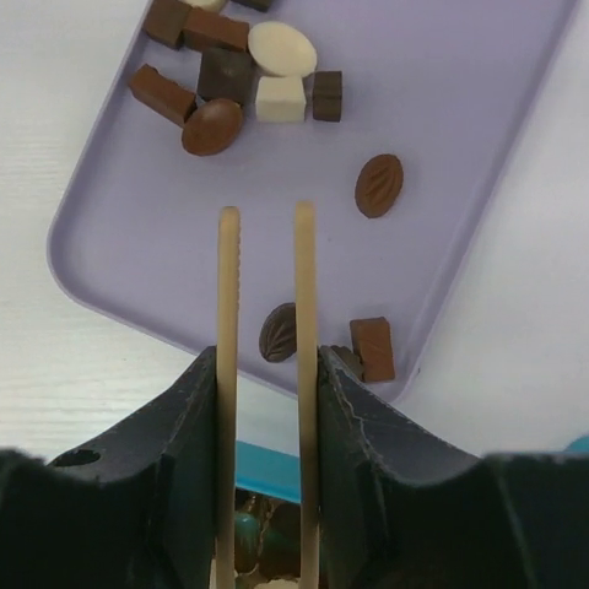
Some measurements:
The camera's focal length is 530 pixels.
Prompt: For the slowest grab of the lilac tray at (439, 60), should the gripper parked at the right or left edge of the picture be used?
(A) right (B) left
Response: B

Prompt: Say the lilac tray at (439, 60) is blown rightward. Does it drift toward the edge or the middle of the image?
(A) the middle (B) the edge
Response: B

